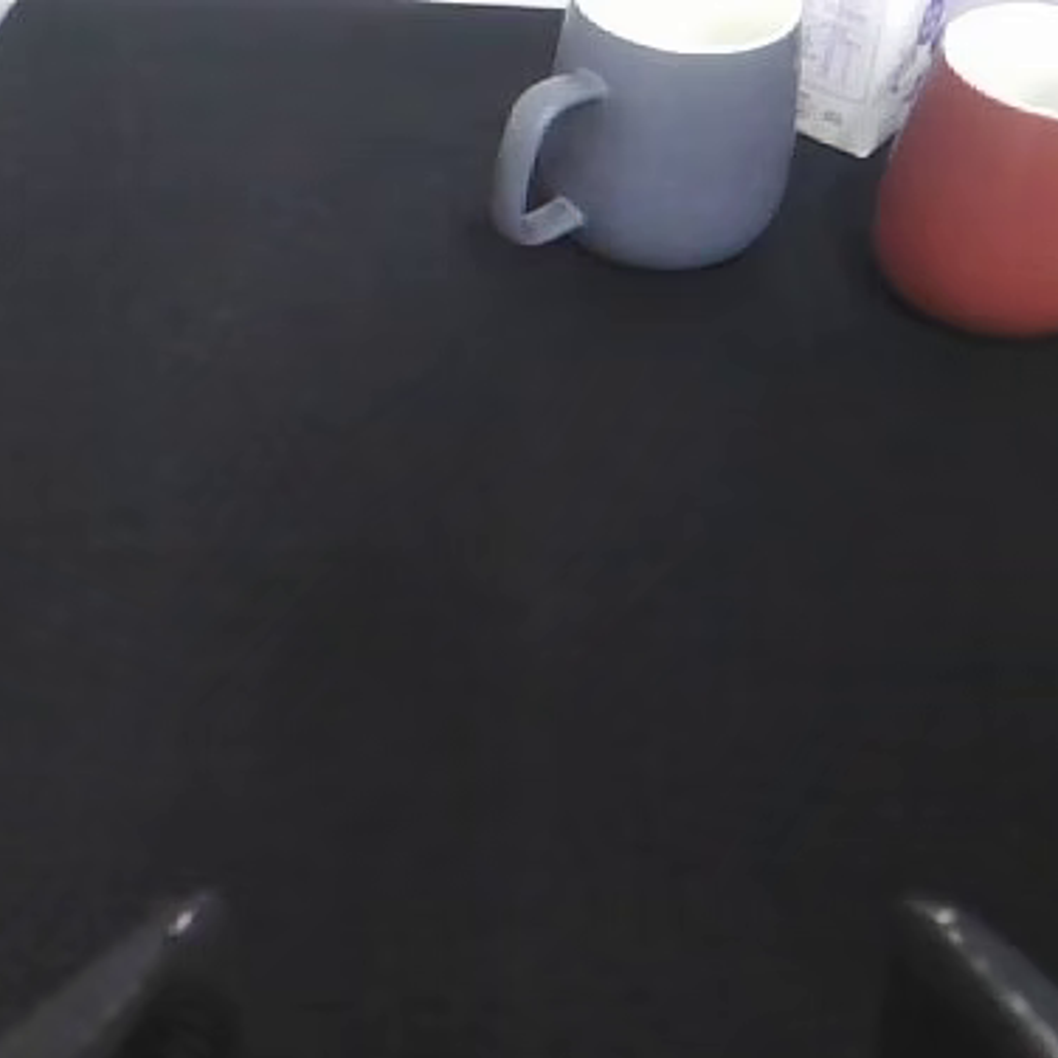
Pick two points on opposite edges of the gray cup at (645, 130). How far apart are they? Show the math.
True span ≈ 9.5 cm
Edge pixels: (508, 124), (792, 137)
Apparent span = √((792 − 508)² + (137 − 124)²) = 284 px
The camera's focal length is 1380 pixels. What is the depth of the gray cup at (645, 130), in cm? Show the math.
Distance from the camera = focal length × true span ÷ apparent span = 1380 × 9.5 ÷ 284 = 46.2 cm
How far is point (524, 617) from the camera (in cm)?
37.0
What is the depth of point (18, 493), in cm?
39.2
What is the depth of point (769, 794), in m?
0.336
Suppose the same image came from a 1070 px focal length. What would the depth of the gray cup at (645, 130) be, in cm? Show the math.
Distance from the camera = focal length × true span ÷ apparent span = 1070 × 9.5 ÷ 284 = 35.8 cm
